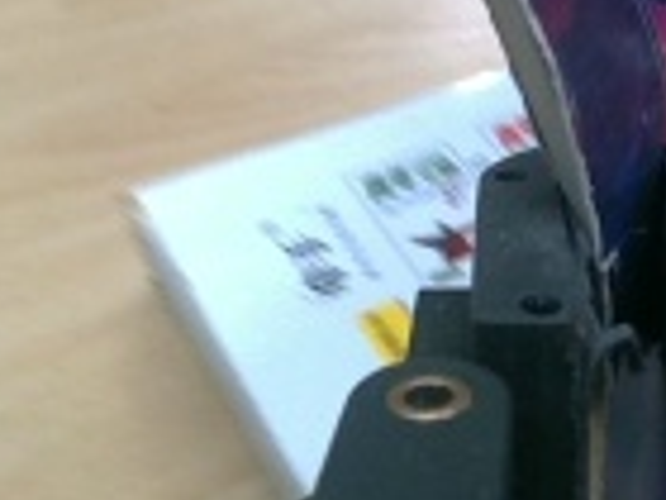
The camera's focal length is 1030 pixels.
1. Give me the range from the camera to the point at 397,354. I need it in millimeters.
187 mm.
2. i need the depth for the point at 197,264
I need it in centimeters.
20 cm.
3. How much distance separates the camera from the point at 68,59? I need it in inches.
11 in.
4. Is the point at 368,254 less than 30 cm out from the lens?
Yes.
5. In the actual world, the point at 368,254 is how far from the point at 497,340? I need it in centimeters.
13 cm.
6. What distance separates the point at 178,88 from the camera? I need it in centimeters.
27 cm.
